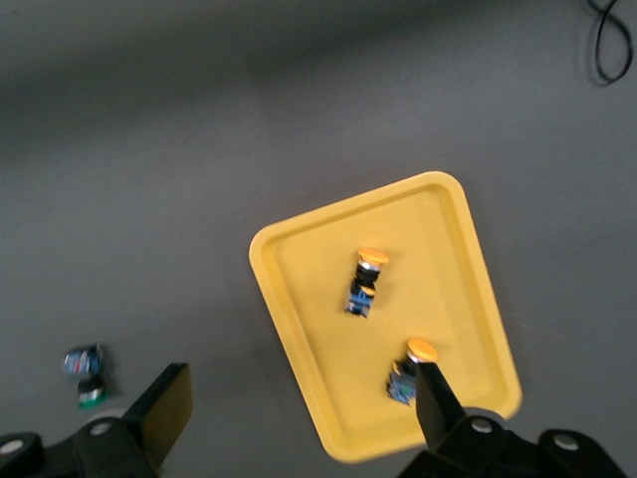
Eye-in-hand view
The depth of the spot at x=302, y=441 exceeds that of the spot at x=222, y=115 by 0.073 m.
The distance from the camera to the spot at x=24, y=34 is 0.470 m.
The range from the camera to the spot at x=569, y=392 is 0.513 m.
The distance of the spot at x=24, y=34 from the spot at x=222, y=115 is about 0.262 m.
The Euclidean distance from the spot at x=72, y=360 to the spot at x=59, y=202 measures 0.212 m.
Between the spot at x=302, y=441 and the spot at x=569, y=392, the distance is 0.372 m.
Relative to the camera, the spot at x=72, y=360 sits at a depth of 0.512 m.
The range from the camera to the spot at x=59, y=202 is 0.503 m.
